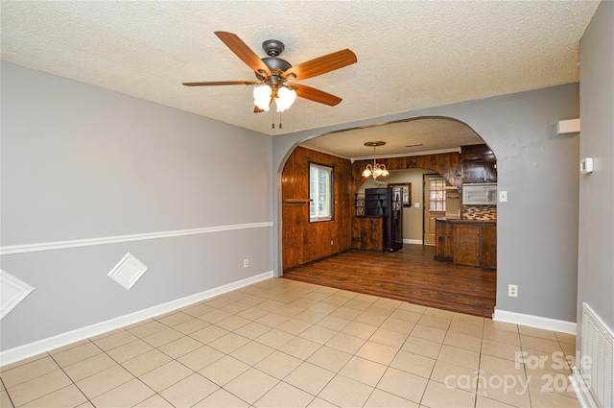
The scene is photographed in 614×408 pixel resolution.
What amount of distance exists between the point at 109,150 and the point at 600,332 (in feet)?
13.5

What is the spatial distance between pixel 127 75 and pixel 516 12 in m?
3.05

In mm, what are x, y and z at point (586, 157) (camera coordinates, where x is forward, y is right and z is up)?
(1865, 1875, 309)

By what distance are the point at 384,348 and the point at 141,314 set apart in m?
2.62

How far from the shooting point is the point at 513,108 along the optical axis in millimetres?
2982

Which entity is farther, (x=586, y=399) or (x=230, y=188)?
(x=230, y=188)

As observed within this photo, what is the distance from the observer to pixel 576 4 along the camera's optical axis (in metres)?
1.62

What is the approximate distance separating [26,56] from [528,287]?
505 centimetres

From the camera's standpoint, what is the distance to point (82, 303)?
8.78 feet

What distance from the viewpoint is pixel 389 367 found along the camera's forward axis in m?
2.22

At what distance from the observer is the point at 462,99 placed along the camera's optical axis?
10.4 feet

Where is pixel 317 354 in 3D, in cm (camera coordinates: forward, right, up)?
(241, 9, -131)

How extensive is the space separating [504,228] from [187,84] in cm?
340

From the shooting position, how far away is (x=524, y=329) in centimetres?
284

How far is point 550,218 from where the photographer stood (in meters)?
2.82

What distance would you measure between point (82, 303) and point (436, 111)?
4341 mm

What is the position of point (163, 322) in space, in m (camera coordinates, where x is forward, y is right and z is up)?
(3.08, -1.59, -1.31)

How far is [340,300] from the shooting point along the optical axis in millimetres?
3719

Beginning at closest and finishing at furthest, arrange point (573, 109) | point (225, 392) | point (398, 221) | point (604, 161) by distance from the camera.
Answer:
point (604, 161)
point (225, 392)
point (573, 109)
point (398, 221)

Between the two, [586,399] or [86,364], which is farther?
[86,364]

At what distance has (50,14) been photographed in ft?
5.63

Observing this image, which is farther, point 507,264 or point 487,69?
point 507,264

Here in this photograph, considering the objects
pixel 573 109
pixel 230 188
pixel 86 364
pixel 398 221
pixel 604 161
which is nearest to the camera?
pixel 604 161
